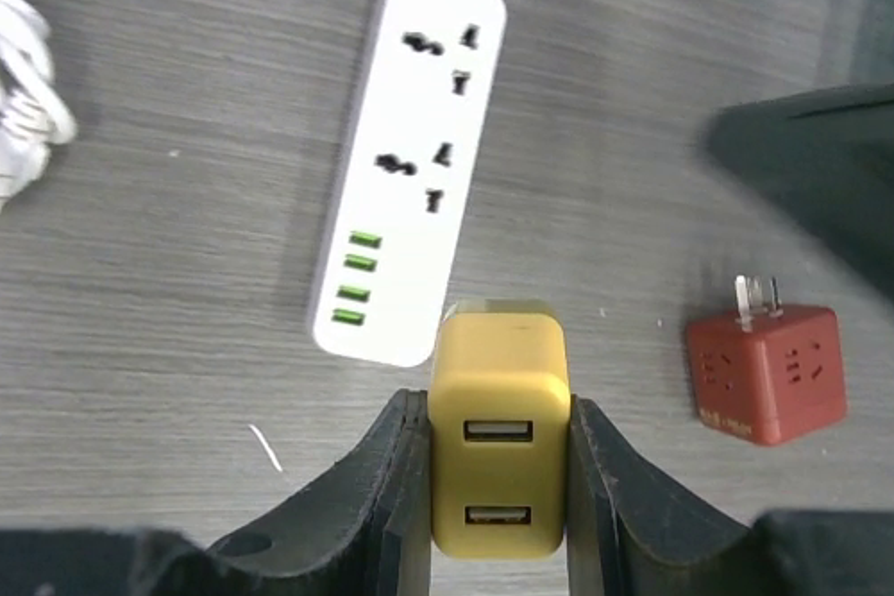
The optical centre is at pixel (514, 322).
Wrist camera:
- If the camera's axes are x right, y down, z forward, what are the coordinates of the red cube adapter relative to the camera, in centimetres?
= (11.5, 2.3, 32.4)
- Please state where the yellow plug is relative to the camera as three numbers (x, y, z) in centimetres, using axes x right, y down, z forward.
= (-0.3, 2.5, 12.6)
